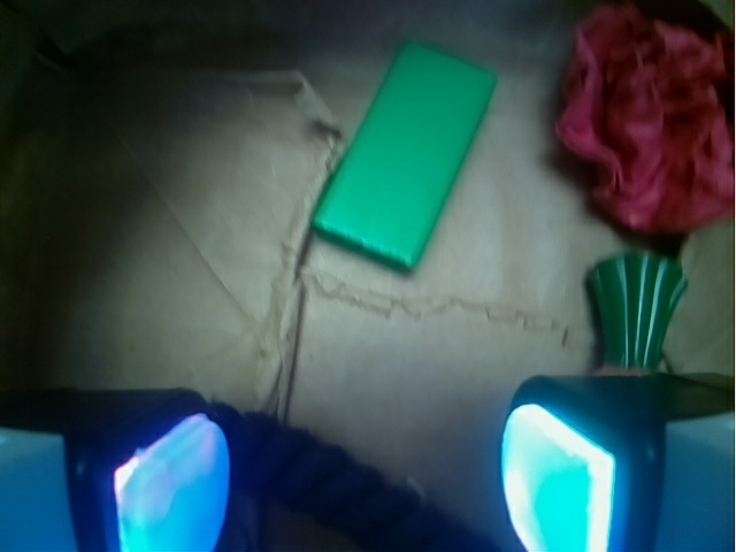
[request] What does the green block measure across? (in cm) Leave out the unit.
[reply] 3
